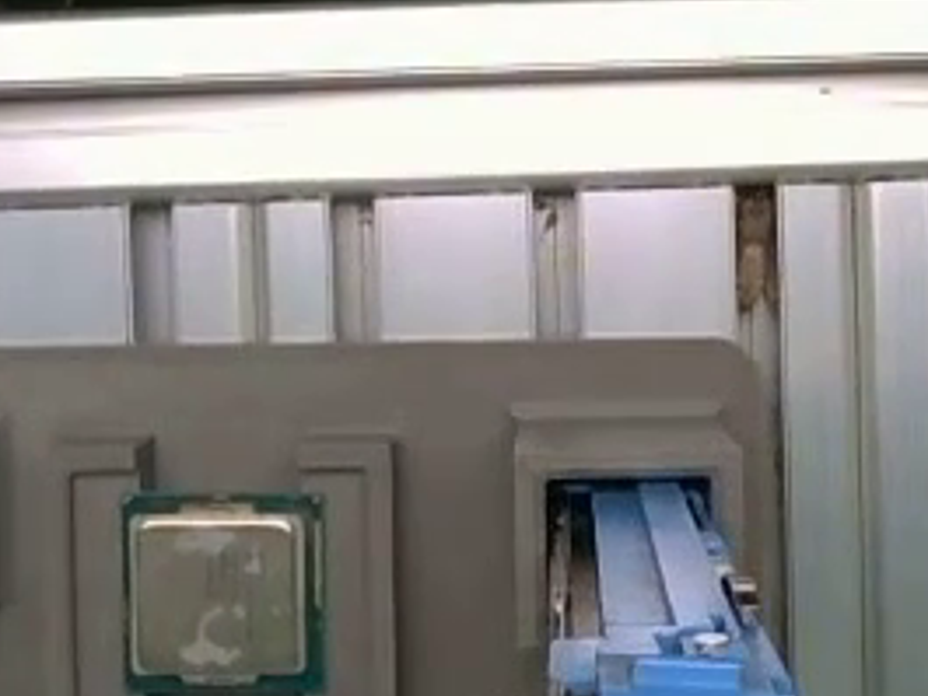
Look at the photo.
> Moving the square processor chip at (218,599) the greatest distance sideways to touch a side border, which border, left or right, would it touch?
right
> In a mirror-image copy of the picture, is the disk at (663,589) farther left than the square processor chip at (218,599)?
yes
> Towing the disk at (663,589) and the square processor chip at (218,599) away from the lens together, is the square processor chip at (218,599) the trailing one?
no
